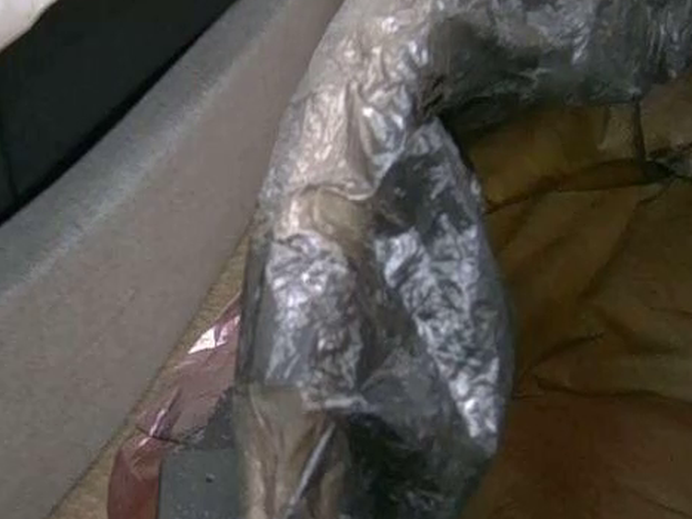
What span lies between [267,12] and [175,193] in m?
0.191

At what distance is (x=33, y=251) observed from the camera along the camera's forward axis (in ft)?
1.719

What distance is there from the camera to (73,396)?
62.1 centimetres

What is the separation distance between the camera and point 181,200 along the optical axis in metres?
0.713

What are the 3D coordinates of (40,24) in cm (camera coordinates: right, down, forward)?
(-20.5, -12.0, 47.5)

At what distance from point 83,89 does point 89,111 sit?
0.020 meters

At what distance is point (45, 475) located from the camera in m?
0.612

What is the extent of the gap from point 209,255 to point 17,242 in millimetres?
310

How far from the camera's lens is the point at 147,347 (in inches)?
28.38

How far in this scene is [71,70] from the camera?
520mm

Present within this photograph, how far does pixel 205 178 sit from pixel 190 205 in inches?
1.08

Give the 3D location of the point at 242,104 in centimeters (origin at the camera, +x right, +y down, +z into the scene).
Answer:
(-11.3, -12.4, 78.7)

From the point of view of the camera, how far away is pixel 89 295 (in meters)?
0.611

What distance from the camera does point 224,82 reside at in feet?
2.432

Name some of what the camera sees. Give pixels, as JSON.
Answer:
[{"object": "trash bin", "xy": [383, 263]}]
